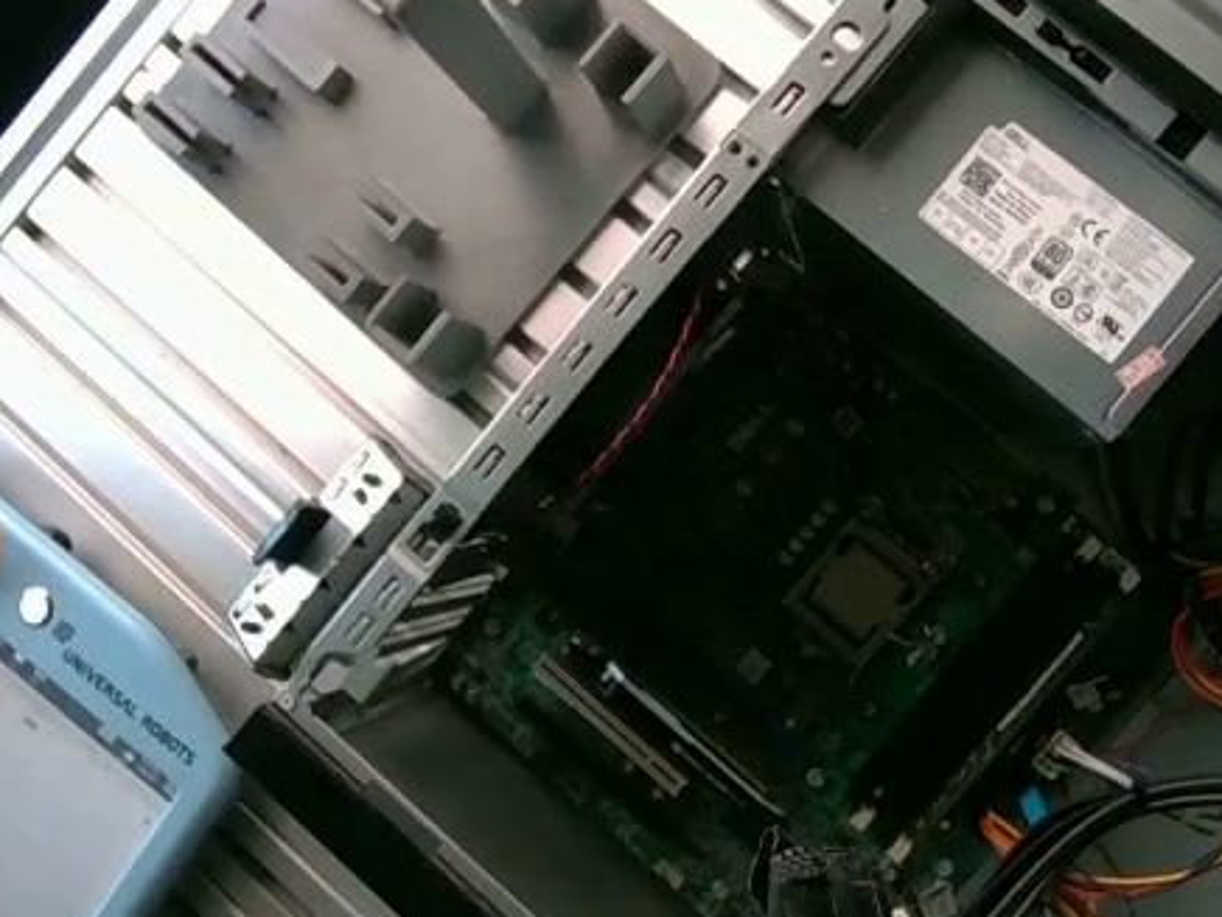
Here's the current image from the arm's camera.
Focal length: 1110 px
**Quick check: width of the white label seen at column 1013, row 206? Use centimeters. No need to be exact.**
Looks like 4 cm.

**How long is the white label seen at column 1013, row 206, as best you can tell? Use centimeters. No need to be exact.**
Maybe 8 cm.

